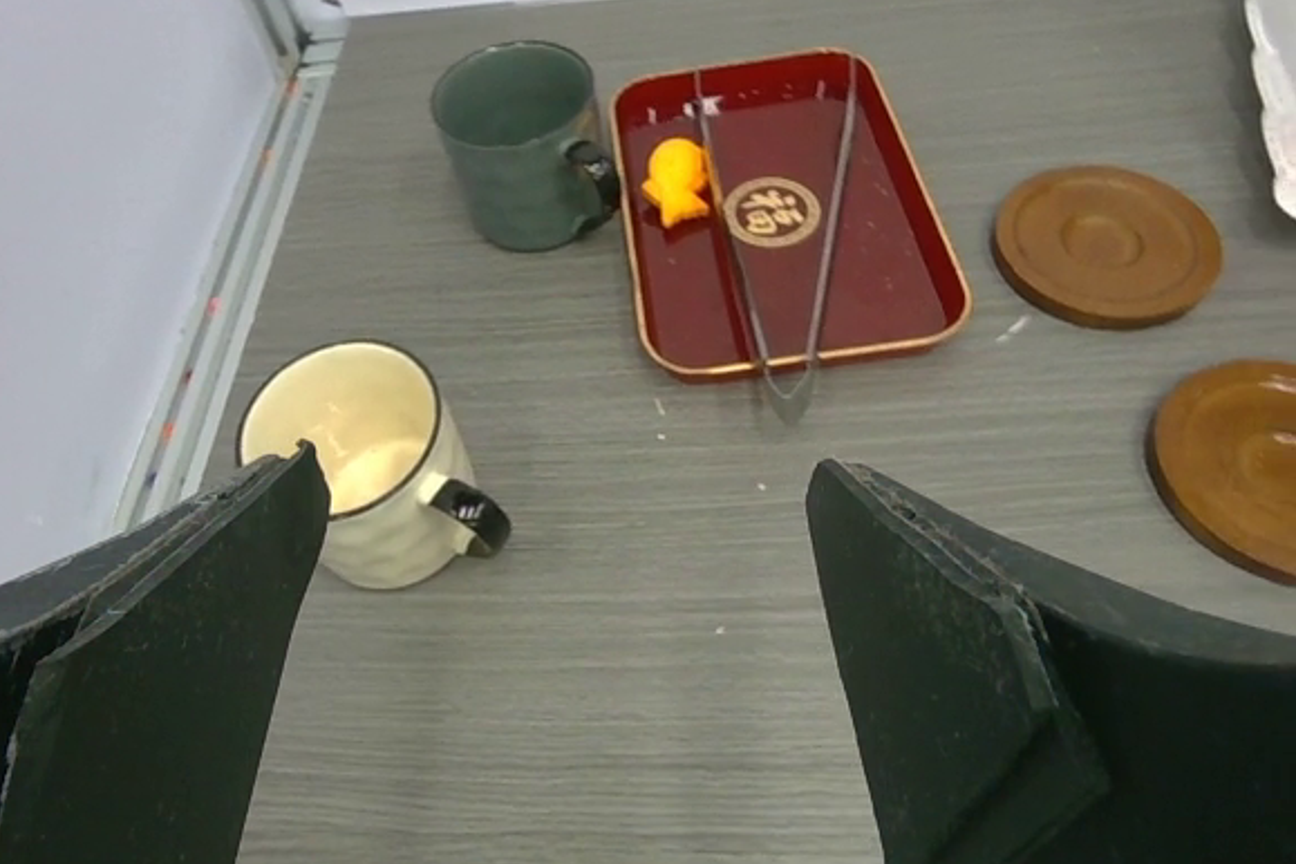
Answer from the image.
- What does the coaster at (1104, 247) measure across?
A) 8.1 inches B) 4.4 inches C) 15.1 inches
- B)
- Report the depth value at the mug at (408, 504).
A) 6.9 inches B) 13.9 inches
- B)
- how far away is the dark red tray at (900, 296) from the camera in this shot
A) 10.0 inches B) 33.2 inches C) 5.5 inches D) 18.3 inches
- D)
